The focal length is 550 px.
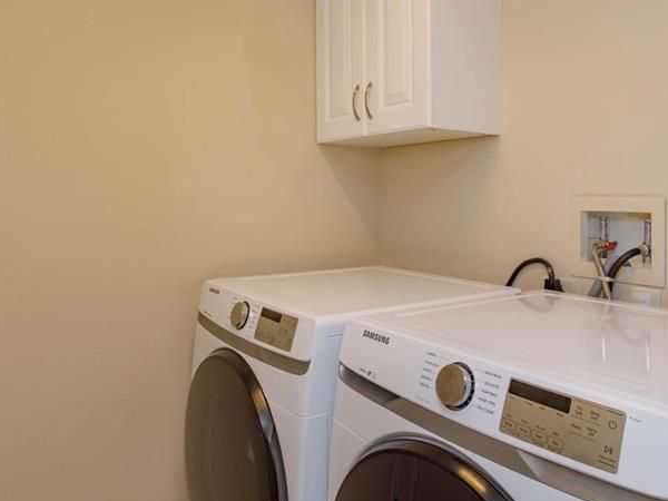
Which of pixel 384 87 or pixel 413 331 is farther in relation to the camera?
pixel 384 87

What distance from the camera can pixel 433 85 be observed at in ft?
4.99

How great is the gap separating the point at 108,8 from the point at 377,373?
4.29 feet

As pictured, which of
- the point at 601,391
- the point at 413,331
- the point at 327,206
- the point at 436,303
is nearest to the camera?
the point at 601,391

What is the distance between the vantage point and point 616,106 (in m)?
1.40

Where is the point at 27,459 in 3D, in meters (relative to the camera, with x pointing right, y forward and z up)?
(-0.83, 1.58, -0.56)

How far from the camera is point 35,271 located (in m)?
1.54

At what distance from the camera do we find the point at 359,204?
217 centimetres

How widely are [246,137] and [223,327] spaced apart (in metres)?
0.69

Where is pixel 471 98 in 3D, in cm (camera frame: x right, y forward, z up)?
(41, 162, 46)

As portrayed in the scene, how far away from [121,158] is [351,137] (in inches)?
28.3

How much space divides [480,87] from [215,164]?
0.87 meters

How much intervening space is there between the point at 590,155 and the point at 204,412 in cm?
125

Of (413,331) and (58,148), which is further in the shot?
(58,148)

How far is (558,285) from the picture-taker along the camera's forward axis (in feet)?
5.07

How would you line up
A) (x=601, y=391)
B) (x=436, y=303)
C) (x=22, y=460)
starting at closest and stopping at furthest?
(x=601, y=391), (x=436, y=303), (x=22, y=460)

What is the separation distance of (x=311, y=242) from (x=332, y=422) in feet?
3.22

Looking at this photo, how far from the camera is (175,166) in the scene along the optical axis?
1727 mm

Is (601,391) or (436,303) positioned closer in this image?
(601,391)

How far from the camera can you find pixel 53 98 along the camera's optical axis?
1520 mm

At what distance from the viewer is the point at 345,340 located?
1095mm

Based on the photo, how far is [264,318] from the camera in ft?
4.32

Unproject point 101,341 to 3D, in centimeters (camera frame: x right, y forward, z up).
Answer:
(-67, 166, -26)
